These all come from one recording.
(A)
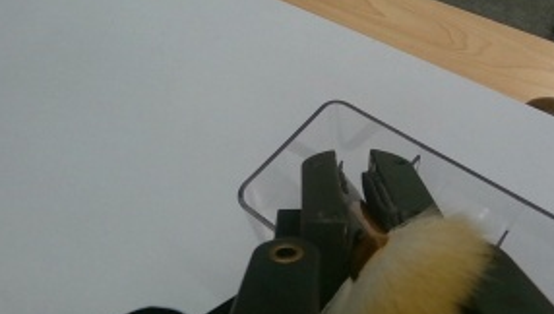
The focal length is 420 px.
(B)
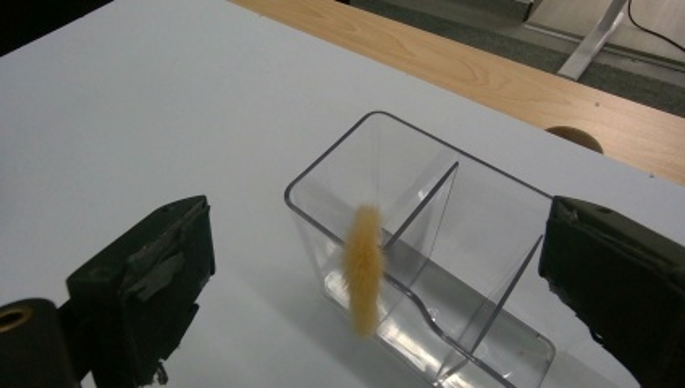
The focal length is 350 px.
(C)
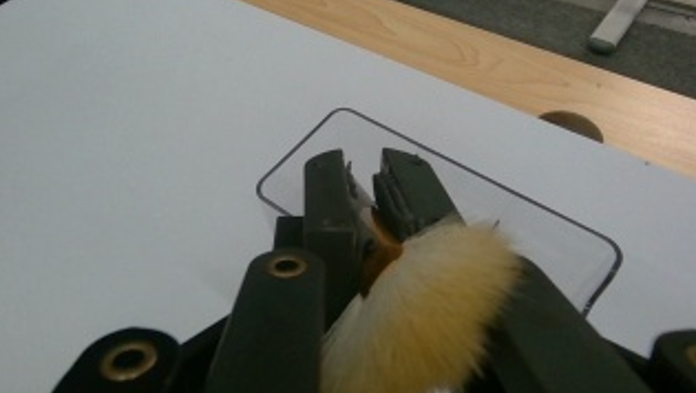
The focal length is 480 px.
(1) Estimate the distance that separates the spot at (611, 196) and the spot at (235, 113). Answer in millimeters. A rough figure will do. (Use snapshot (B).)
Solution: 300mm.
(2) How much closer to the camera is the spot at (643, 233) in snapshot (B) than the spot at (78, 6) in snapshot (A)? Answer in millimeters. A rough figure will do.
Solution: 355mm.
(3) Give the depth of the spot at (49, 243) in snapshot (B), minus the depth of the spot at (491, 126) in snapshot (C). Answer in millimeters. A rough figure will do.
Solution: -96mm.
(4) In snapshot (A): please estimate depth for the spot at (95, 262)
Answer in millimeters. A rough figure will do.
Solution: 264mm.
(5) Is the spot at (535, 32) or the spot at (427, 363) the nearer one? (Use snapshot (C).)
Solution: The spot at (427, 363).
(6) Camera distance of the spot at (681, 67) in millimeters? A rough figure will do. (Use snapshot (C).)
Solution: 1352mm.
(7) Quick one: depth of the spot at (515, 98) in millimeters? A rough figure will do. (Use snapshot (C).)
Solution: 392mm.
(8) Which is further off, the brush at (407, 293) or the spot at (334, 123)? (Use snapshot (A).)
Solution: The spot at (334, 123).
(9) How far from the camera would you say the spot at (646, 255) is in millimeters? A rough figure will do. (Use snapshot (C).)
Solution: 288mm.
